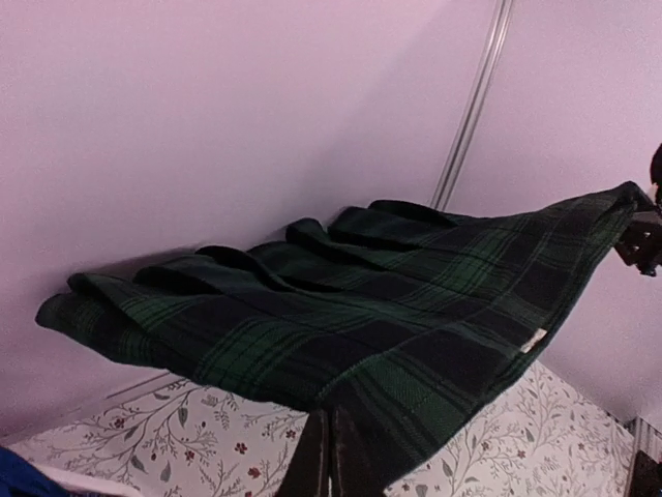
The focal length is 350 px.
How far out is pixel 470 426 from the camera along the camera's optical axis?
510mm

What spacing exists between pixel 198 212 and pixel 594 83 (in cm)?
74.5

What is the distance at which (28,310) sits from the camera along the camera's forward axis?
0.922ft

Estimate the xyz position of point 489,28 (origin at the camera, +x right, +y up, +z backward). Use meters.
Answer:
(0.347, 0.462, -0.606)

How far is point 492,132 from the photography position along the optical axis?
2.321 ft

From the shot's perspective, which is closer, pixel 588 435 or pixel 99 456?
pixel 99 456

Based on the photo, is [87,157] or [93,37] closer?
[93,37]

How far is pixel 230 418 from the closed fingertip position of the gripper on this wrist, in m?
0.426

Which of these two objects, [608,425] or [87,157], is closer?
[87,157]

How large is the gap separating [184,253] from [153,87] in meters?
0.202

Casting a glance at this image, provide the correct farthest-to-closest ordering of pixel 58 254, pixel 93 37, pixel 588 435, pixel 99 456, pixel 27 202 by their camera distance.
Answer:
pixel 588 435, pixel 99 456, pixel 58 254, pixel 27 202, pixel 93 37

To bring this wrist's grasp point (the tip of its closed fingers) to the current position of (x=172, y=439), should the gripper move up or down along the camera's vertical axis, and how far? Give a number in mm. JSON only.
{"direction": "down", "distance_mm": 211}

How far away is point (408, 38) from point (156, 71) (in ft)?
1.239

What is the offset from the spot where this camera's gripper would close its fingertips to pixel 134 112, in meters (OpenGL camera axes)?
(-0.180, 0.174, -0.186)

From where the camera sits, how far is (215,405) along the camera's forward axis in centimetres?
45.9

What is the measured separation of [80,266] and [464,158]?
782 mm

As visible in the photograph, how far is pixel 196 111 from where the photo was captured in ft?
1.064

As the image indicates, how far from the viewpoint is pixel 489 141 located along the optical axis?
0.720 m

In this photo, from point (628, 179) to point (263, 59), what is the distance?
68.1 centimetres

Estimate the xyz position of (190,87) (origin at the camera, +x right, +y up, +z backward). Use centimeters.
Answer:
(-13.5, 15.4, -30.6)

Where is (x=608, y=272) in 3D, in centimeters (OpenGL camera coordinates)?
(58.6, -6.0, -57.5)

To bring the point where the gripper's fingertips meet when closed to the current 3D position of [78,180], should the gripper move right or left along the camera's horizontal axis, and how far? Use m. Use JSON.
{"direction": "left", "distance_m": 0.235}

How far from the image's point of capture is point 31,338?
29.5 centimetres

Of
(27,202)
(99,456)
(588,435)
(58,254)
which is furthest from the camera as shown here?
(588,435)

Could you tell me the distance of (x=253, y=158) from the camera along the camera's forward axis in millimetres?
408

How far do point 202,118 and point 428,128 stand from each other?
0.462 metres

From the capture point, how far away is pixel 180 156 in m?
0.340
